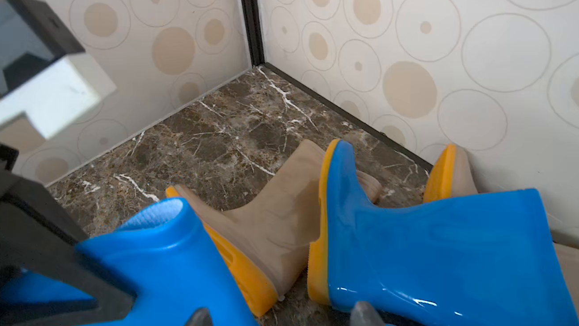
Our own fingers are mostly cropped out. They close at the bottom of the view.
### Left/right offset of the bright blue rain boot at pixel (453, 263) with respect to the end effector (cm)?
right: 19.9 centimeters

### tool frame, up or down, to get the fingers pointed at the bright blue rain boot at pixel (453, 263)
down

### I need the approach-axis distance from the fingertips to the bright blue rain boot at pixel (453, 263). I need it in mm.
196 millimeters

